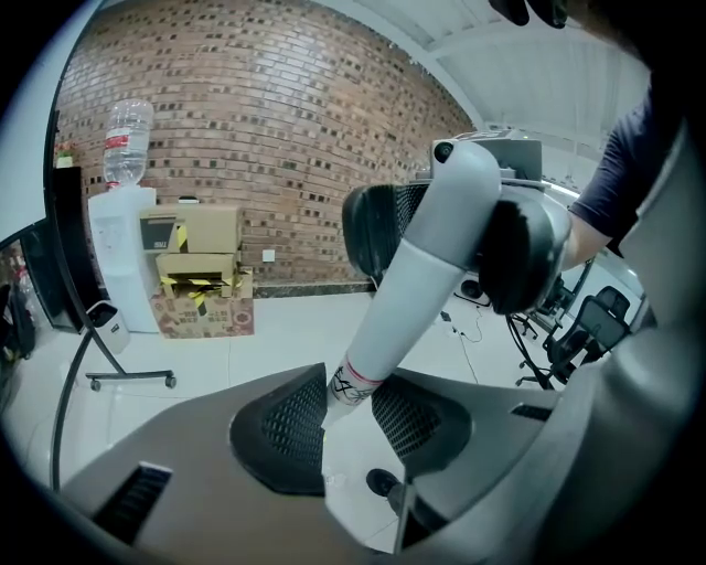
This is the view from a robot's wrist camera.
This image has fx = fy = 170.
- deeper object, the surface at [448, 135] vs the surface at [324, 336]: the surface at [448, 135]
- estimated depth of the surface at [309, 148]: 0.930 m
- Distance (the surface at [310, 136], the surface at [309, 148]): 0.083 m
- d(the surface at [273, 370], the surface at [232, 269]): 0.571 m
- estimated depth of the surface at [232, 269]: 0.741 m
- estimated depth of the surface at [202, 210]: 0.594 m
